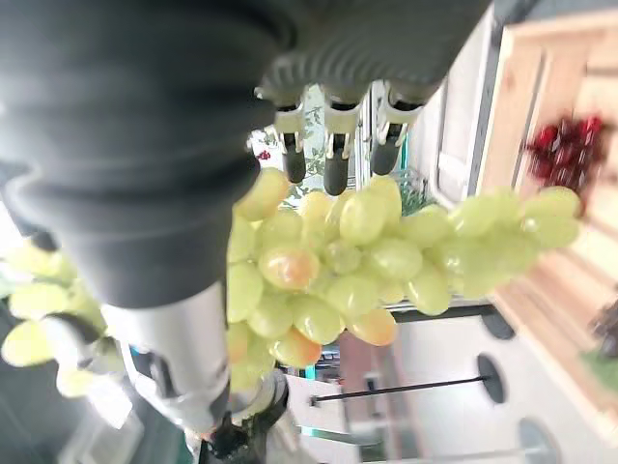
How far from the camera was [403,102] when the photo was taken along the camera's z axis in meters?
0.12

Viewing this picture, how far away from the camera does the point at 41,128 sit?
4.4cm

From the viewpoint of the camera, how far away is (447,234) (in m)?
0.14

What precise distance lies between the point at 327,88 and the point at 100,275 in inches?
4.29

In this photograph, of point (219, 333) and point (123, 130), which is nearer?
point (123, 130)

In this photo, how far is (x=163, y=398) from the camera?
3.05 inches

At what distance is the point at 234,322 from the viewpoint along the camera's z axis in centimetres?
14.0

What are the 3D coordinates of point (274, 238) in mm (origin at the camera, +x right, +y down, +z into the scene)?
(-9, -4, 142)

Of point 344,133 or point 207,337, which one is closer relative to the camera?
point 207,337

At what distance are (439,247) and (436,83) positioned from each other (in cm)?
7.6

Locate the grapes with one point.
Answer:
[367, 261]

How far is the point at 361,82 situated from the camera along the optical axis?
82 mm

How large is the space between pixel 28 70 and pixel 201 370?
0.07m

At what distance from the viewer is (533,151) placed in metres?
0.50

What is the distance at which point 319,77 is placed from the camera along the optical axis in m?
0.08

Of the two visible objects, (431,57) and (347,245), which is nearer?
(431,57)

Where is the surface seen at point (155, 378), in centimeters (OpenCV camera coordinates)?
(-3.4, 3.2, 7.4)

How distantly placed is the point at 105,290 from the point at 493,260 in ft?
0.47
